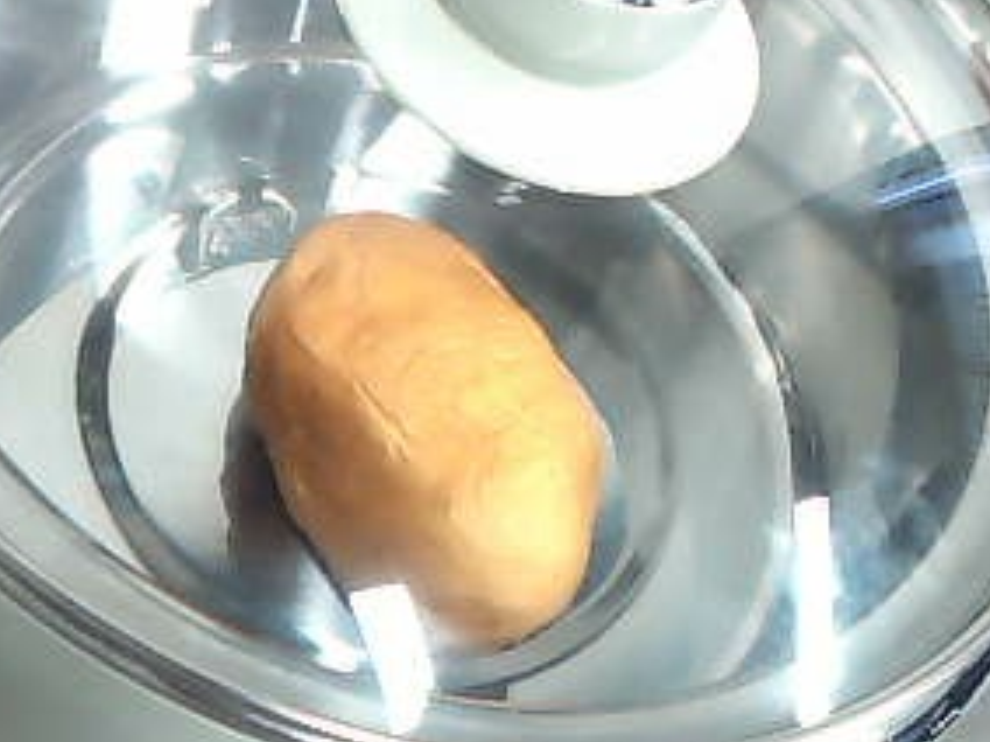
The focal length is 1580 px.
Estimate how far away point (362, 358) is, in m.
0.295
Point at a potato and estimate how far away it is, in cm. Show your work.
Location: (425, 425)
Edge pixels: (322, 226), (527, 636)
Size in pixels = √((527 − 322)² + (636 − 226)²) = 458 px
True size ≈ 8.9 cm
Depth = focal length × true size ÷ size in pixels = 1580 × 8.9 ÷ 458 = 30.7 cm
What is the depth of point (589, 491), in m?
0.308
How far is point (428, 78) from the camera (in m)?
0.239
